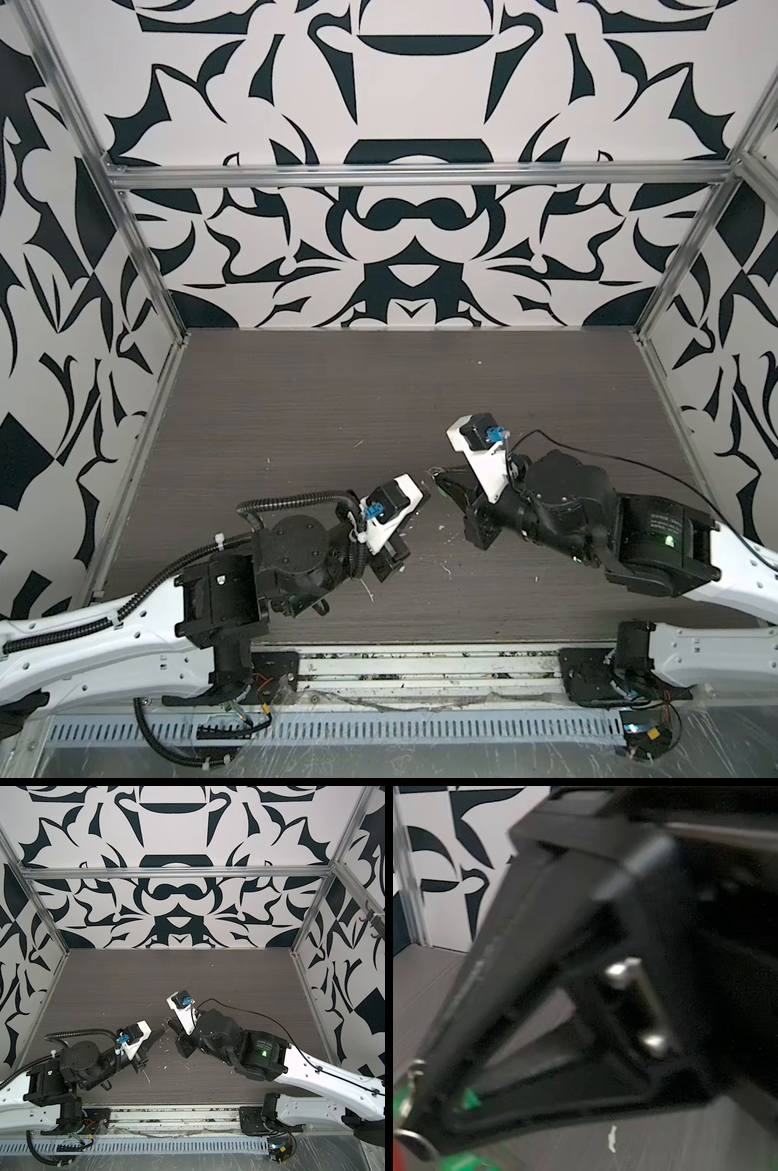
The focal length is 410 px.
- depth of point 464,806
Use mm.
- Point 464,806 lies at roughly 753 millimetres from the camera.
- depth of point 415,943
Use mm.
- Point 415,943 lies at roughly 930 millimetres from the camera.
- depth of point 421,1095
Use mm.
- Point 421,1095 lies at roughly 95 millimetres from the camera.
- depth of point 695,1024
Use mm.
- Point 695,1024 lies at roughly 102 millimetres from the camera.
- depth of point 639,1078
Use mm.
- Point 639,1078 lies at roughly 111 millimetres from the camera.
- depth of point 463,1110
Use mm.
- Point 463,1110 lies at roughly 103 millimetres from the camera.
